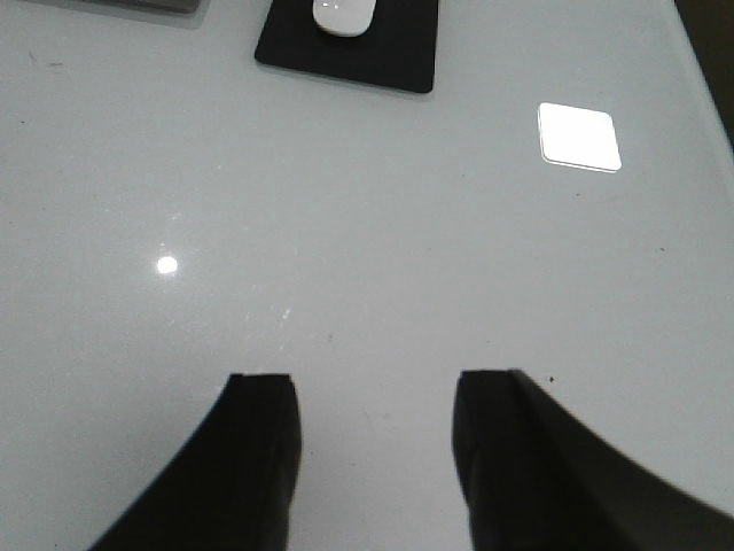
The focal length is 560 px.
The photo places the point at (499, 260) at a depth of 43 centimeters.
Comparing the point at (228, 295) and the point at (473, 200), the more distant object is the point at (473, 200).
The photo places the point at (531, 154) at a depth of 49 centimeters.
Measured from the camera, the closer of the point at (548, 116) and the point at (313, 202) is the point at (313, 202).
